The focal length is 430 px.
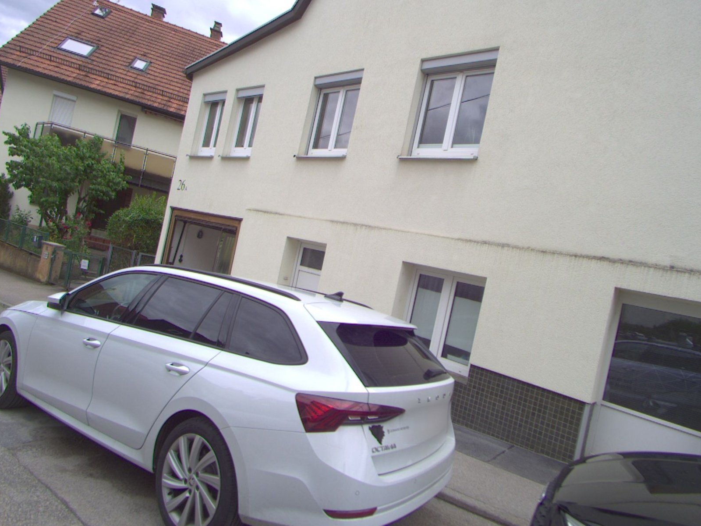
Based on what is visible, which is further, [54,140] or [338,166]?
[54,140]

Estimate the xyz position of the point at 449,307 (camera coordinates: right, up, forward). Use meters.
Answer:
(1.34, -0.58, 5.76)

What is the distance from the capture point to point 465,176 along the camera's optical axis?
5622 millimetres

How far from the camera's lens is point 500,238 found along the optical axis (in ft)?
17.1

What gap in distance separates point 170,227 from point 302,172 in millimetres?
4537

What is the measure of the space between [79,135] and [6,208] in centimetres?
396

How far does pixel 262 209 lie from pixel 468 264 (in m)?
4.42

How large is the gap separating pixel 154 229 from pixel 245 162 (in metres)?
4.38

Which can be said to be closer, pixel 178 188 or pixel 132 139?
pixel 178 188

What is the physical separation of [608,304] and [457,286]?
6.19ft

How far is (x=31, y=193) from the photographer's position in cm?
1829

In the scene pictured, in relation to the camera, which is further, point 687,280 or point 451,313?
point 451,313

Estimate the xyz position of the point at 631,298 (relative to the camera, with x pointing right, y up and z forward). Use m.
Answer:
(2.97, -0.36, 4.43)

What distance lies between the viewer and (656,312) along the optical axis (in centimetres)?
431

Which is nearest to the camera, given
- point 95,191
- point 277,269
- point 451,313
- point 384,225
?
point 451,313

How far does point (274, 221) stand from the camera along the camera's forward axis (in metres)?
7.97

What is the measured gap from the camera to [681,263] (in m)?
4.01

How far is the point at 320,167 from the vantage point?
7.42 meters

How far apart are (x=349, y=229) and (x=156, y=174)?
14117 mm

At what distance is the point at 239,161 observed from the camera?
9040 millimetres

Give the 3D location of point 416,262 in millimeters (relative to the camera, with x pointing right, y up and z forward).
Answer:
(907, 2, 5887)

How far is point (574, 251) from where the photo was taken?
4647 millimetres

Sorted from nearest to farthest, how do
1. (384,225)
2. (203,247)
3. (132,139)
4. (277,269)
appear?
(384,225)
(277,269)
(203,247)
(132,139)
